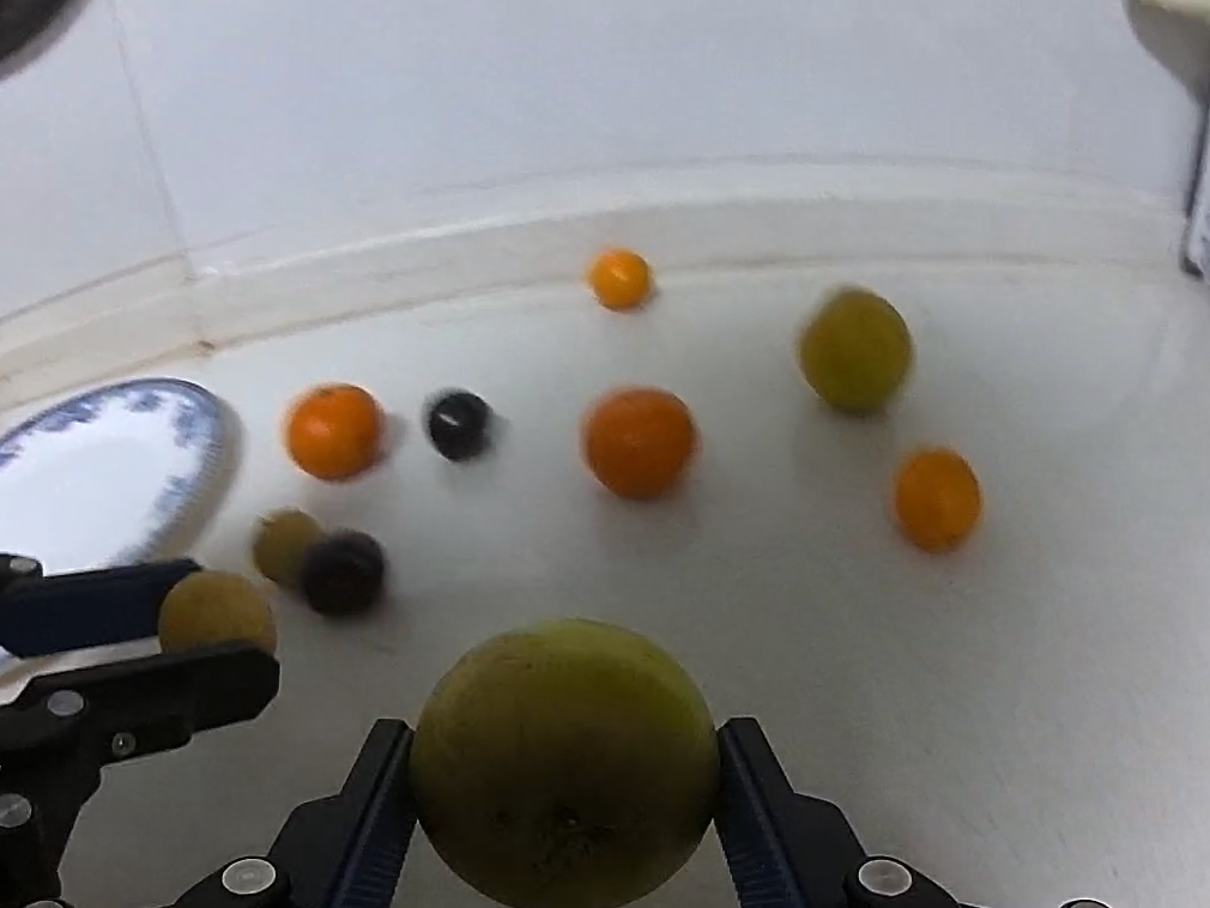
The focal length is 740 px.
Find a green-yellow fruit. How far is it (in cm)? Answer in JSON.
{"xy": [563, 774], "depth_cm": 9.5}
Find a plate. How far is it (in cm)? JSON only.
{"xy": [97, 477], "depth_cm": 31.2}
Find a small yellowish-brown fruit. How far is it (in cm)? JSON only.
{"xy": [210, 607], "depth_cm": 14.5}
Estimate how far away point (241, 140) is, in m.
0.34
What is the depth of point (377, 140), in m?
0.35
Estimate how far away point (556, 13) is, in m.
0.32
